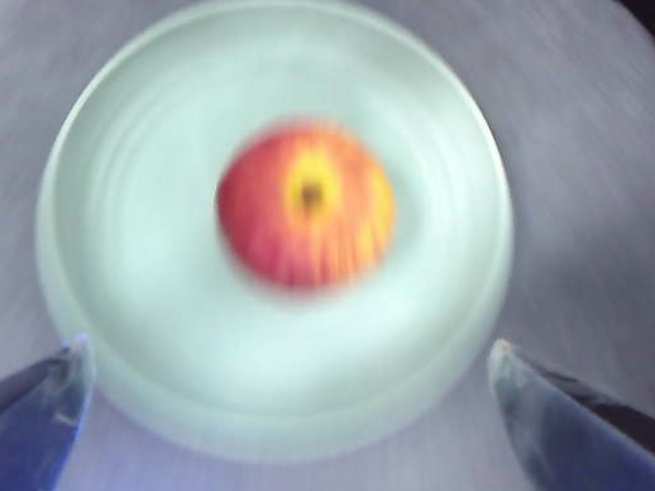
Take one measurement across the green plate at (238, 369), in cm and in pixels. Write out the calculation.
Real span ≈ 22.1 cm
Edge pixels: (137, 37), (413, 418)
Apparent span = √((413 - 137)² + (418 - 37)²) = 470 px
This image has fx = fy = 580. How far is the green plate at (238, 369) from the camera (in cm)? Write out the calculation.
Distance = focal length × real span / apparent span = 580 × 22.1 / 470 = 27.3 cm
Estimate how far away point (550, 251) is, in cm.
27.4
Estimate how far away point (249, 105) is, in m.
0.279
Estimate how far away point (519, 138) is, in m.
0.280
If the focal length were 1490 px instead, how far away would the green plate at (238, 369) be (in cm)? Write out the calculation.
Distance = focal length × real span / apparent span = 1490 × 22.1 / 470 = 70.1 cm
